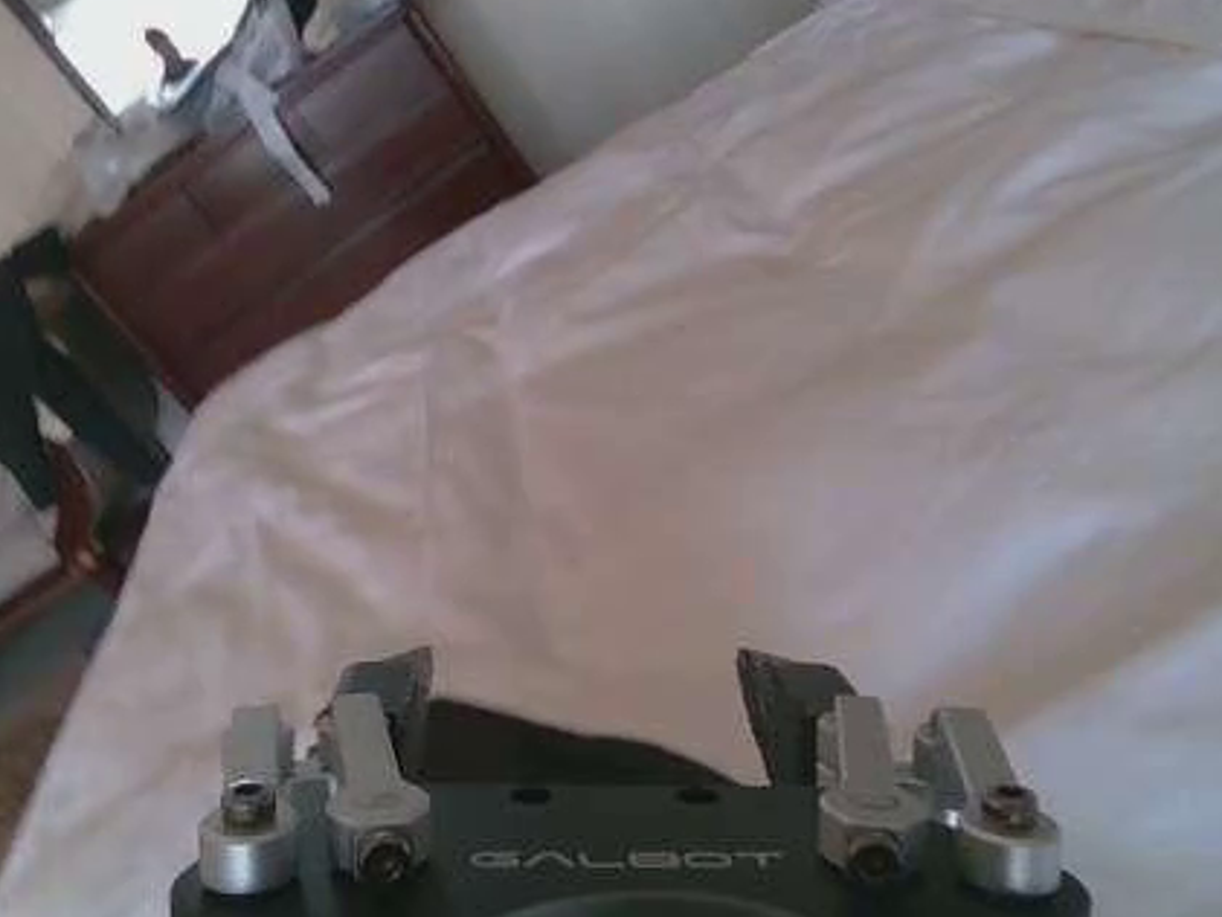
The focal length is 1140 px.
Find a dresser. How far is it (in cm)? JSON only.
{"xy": [219, 259], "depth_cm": 300.7}
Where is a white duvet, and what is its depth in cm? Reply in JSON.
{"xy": [999, 358], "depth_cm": 60.7}
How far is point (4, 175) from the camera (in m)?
3.315
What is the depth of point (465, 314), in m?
1.279
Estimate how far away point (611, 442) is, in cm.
81.1
